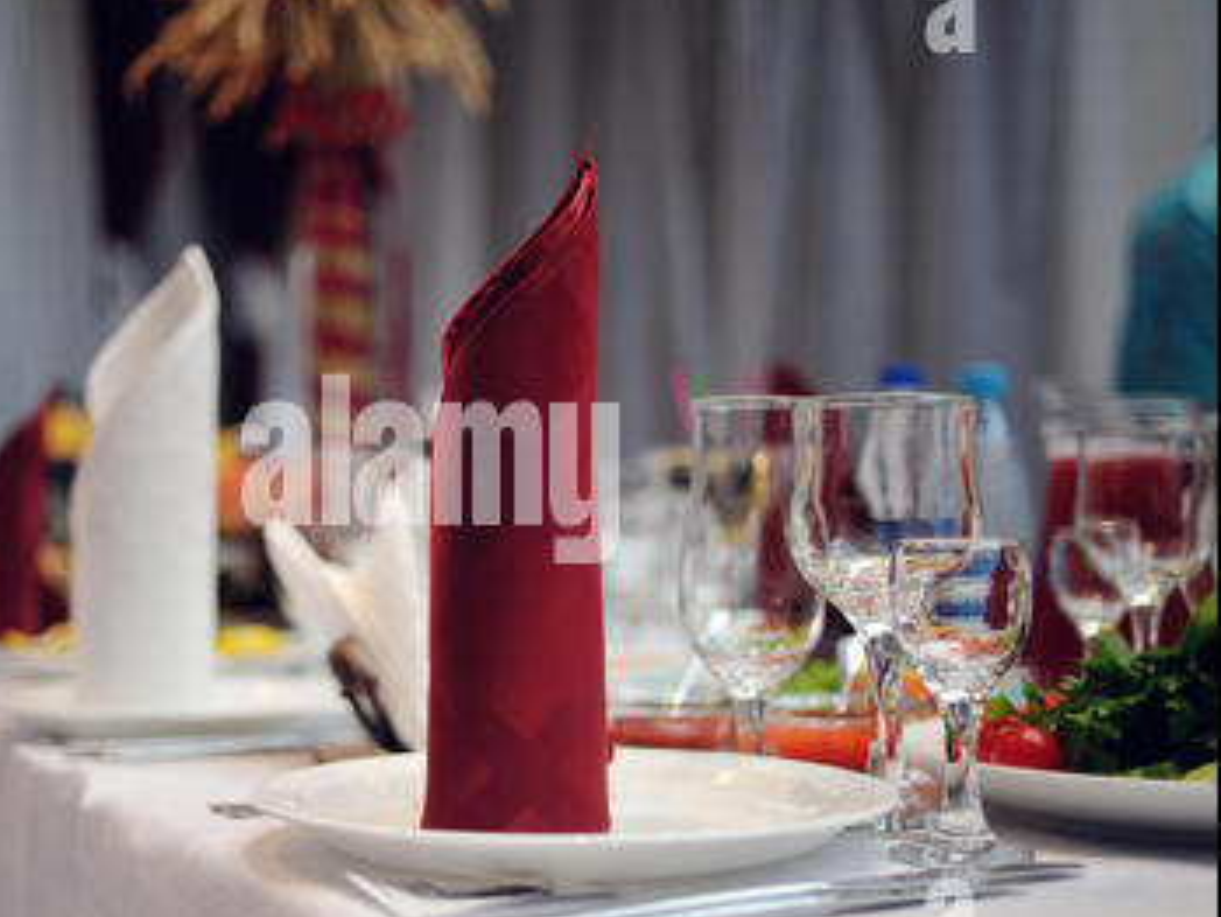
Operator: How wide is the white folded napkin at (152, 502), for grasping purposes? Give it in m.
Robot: The physical width of the white folded napkin at (152, 502) comes out to 0.08 m.
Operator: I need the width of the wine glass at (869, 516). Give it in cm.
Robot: Width-wise, the wine glass at (869, 516) comes in at 7 cm.
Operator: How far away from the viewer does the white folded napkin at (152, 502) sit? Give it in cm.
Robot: The distance from the camera to the white folded napkin at (152, 502) is 131 cm.
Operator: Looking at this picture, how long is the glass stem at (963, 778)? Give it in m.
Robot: Taking its longest dimension, the glass stem at (963, 778) measures about 0.06 m.
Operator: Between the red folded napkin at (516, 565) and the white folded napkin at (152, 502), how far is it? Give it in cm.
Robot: Going straight from the white folded napkin at (152, 502) to the red folded napkin at (516, 565) covers 47 cm.
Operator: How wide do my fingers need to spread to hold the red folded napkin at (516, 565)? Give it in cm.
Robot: The estimated width of the red folded napkin at (516, 565) is 6 cm.
